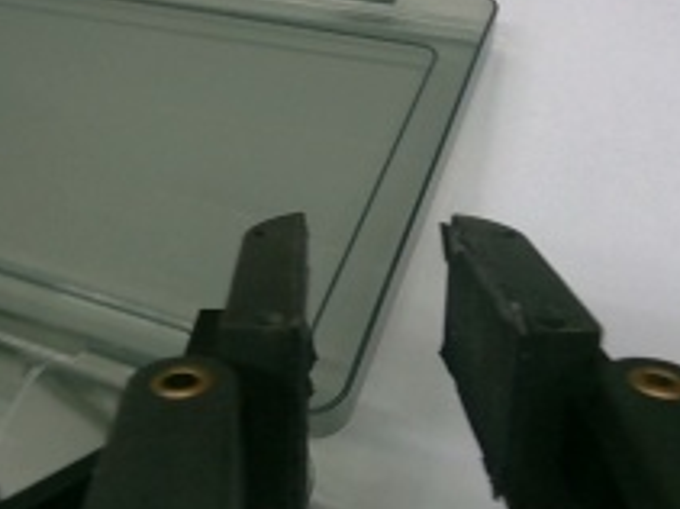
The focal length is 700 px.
Operator: In terms of depth, which comes first from the camera: pixel (446, 446) or pixel (610, 78)?
Robot: pixel (446, 446)
Operator: Nearer to camera: pixel (336, 323), or pixel (494, 169)?
Robot: pixel (336, 323)
Operator: In three-dimensional space, how far apart are pixel (494, 169) and pixel (552, 30) (inches)? No need to be exact.
Robot: 2 in
Operator: distance pixel (446, 446) and pixel (568, 69)
I need it in inches. No need to be exact.
Robot: 4 in
Operator: Let me check the distance from pixel (346, 127) to pixel (610, 78). I need it in inches. No need to be exact.
Robot: 3 in
Operator: How far is pixel (568, 69) from me, looking through this camera (inches)? No need to be exact.
Robot: 8 in
Operator: Can you tell how far pixel (346, 127) is from the camera (inches)? No need to be exact.
Robot: 8 in
Operator: Checking: how far is pixel (552, 30) from my camera right now (inches)? No need to be exact.
Robot: 8 in
